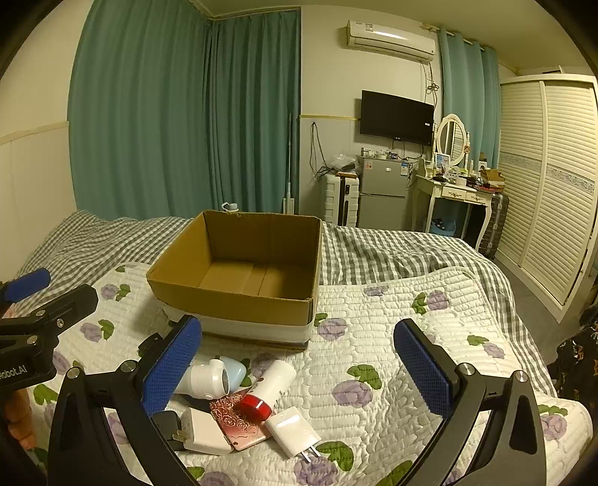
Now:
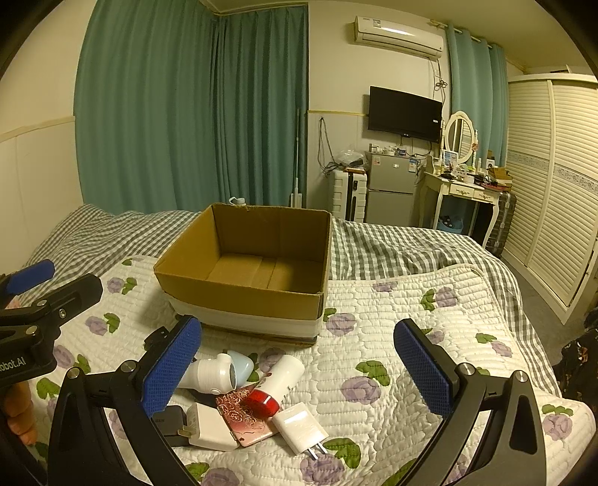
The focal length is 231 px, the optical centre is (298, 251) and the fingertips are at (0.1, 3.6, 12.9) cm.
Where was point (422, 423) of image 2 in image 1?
[414, 426]
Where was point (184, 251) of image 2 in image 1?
[176, 257]
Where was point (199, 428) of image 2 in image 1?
[193, 432]
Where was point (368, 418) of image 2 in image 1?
[360, 421]
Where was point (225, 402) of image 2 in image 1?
[218, 407]
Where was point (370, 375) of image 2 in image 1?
[362, 378]
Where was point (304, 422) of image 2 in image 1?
[297, 426]
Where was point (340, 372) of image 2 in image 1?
[331, 377]
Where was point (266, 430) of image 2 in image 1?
[259, 434]
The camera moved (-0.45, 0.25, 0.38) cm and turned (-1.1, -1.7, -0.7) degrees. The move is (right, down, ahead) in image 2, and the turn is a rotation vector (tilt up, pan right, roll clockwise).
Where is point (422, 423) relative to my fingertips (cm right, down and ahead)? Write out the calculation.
Same point in image 1: (414, 426)
Lens distortion: too large to triangulate
Depth ≈ 16.6 cm
Right of the camera ≈ 13.1 cm
Down from the camera ≈ 18.2 cm
Offset = (right, down, depth) - fingertips = (13.1, 18.2, 16.6) - (0.1, 3.6, 12.9) = (13.0, 14.6, 3.7) cm
Between the fingers? no
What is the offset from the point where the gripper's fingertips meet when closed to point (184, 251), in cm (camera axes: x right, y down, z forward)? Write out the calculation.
Same point in image 1: (176, 257)
Lens distortion: too large to triangulate
Depth ≈ 32.6 cm
Right of the camera ≈ -17.7 cm
Down from the camera ≈ 0.0 cm
Offset = (right, down, depth) - fingertips = (-17.7, 0.0, 32.6) - (0.1, 3.6, 12.9) = (-17.8, -3.6, 19.7) cm
Between the fingers? no
